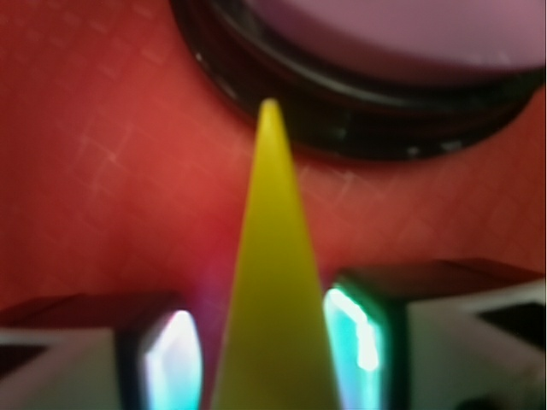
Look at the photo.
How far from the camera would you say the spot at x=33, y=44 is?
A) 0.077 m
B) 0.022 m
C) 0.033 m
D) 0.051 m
A)
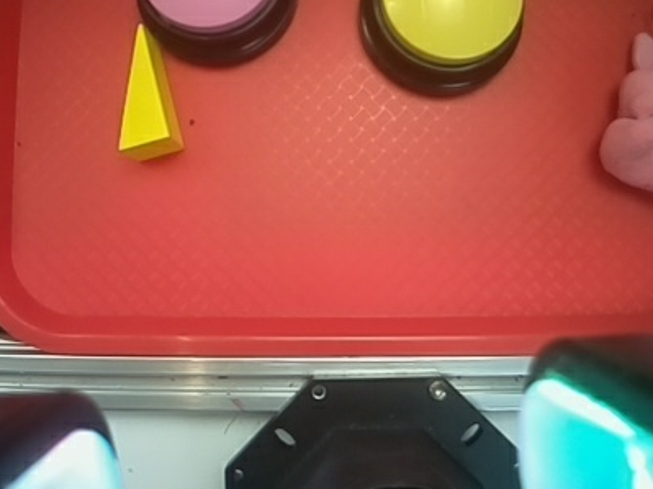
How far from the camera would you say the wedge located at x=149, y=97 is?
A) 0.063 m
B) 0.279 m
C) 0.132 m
B)
